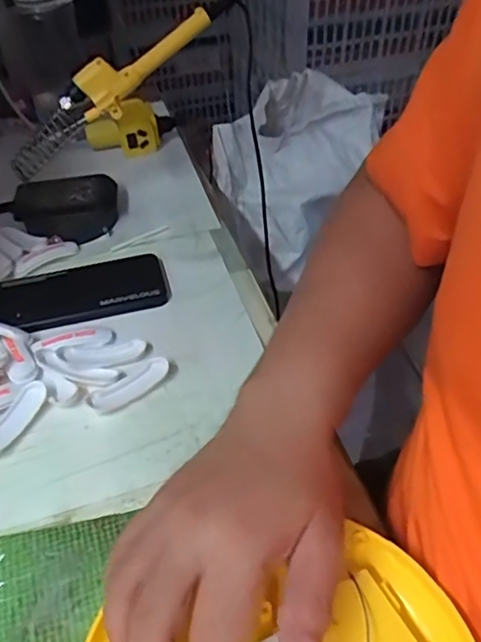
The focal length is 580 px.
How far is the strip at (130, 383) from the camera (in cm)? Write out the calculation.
Endpoints: (90, 405), (167, 360)
Physical size ≈ 7.0 cm
Size in pixels = √((167 − 90)² + (405 − 360)²) = 89 px
Depth = focal length × physical size / size in pixels = 580 × 7.0 / 89 = 45.6 cm
